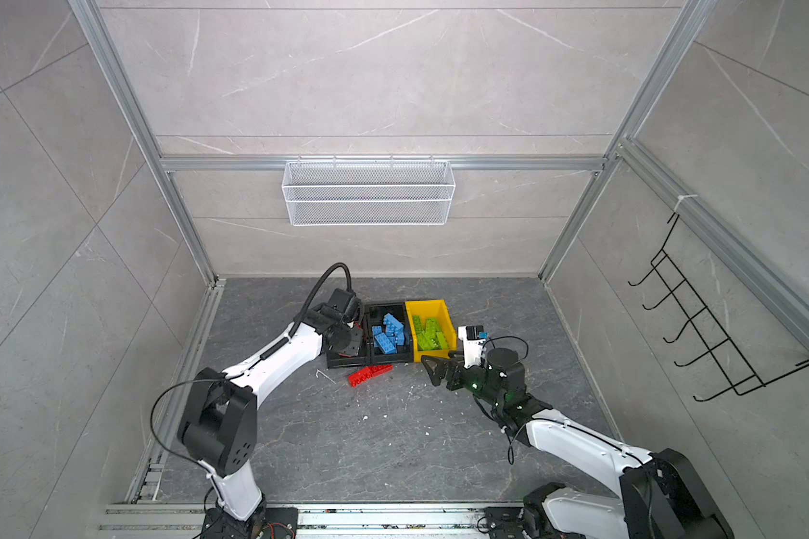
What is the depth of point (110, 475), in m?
0.777
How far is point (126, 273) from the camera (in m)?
0.842
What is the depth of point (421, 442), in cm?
87.3
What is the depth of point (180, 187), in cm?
101.3
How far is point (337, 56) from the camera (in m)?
0.759
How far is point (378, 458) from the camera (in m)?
0.845
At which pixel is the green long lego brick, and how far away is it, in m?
(431, 325), 1.051 m
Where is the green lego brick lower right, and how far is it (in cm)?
(441, 342), 101.9 cm
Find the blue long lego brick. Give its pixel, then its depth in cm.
(389, 348), 99.7 cm
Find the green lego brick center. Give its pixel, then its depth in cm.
(426, 341), 103.4 cm
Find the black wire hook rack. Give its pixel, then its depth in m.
(741, 377), 0.594 m
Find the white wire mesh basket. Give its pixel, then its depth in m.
(314, 197), 0.903 m
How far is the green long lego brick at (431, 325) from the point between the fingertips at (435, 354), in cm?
20.7
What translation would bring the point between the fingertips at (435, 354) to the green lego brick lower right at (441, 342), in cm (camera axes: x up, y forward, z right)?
1.4, 16.4, 5.4
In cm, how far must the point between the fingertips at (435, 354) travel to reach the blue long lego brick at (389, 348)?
17.4
